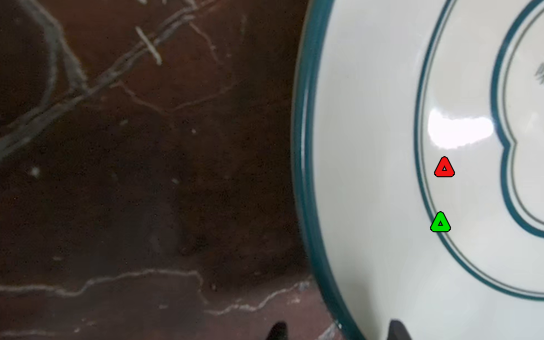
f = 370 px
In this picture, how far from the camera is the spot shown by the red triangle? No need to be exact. Roughly 4 inches.
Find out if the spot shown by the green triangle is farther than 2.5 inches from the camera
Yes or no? Yes.
